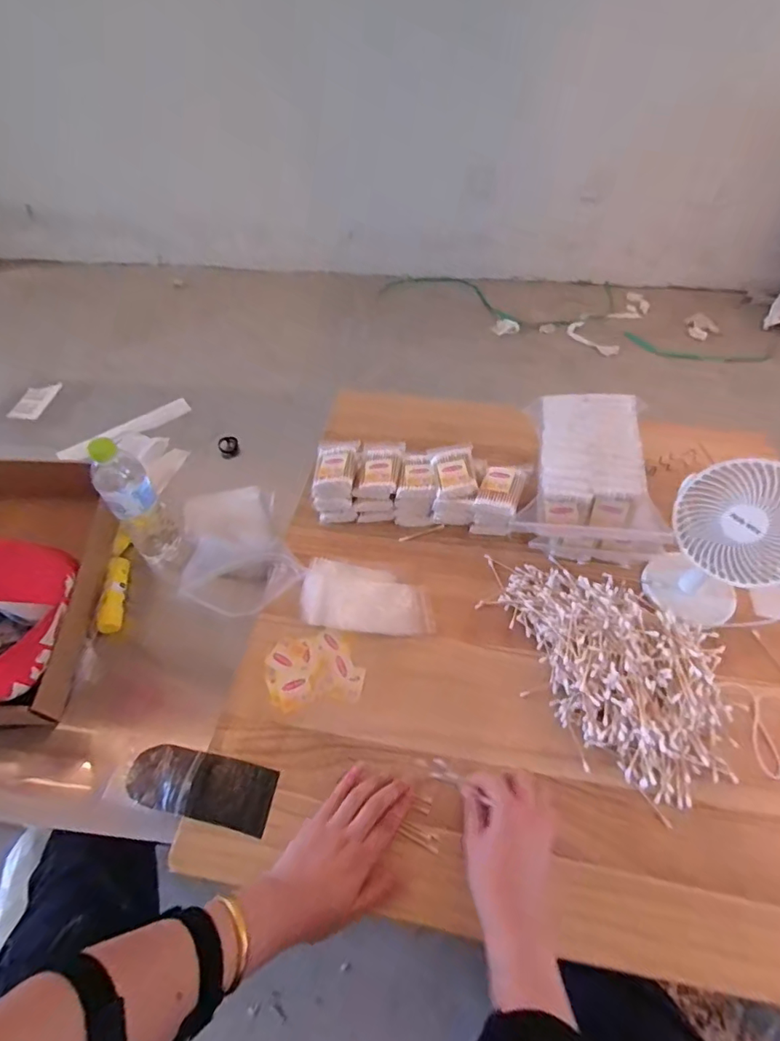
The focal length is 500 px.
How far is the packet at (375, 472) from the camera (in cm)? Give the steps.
Edge pixels: (379, 444), (379, 500)
True span ≈ 8.3 cm
Apparent span = 500 − 444 = 56 px
Distance from the camera = focal length × true span ÷ apparent span = 500 × 8.3 ÷ 56 = 74.1 cm
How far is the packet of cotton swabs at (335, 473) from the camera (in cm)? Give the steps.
Edge pixels: (335, 442), (335, 499)
True span ≈ 8.5 cm
Apparent span = 499 − 442 = 57 px
Distance from the camera = focal length × true span ÷ apparent span = 500 × 8.5 ÷ 57 = 74.6 cm
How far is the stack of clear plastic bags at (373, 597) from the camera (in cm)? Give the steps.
Edge pixels: (300, 591), (428, 616)
True span ≈ 17.5 cm
Apparent span = √((428 − 300)² + (616 − 591)²) = 130 px
Distance from the camera = focal length × true span ÷ apparent span = 500 × 17.5 ÷ 130 = 67.3 cm
